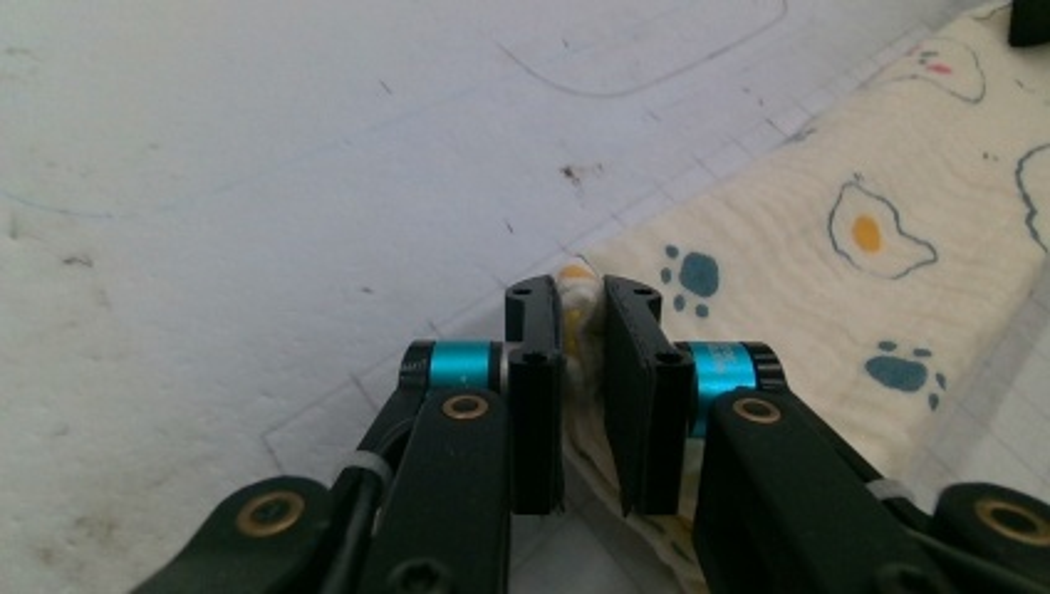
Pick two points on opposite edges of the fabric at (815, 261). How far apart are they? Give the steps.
True size ≈ 7.7 cm
Edges: (754, 163), (922, 432)
Size in pixels = √((922 − 754)² + (432 − 163)²) = 317 px
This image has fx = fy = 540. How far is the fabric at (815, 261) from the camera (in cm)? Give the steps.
Depth = focal length × true size ÷ size in pixels = 540 × 7.7 ÷ 317 = 13.1 cm
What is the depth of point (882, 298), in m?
0.130
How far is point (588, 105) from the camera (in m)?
0.167
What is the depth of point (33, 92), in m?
0.126
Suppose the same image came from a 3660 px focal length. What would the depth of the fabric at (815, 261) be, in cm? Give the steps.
Depth = focal length × true size ÷ size in pixels = 3660 × 7.7 ÷ 317 = 88.9 cm
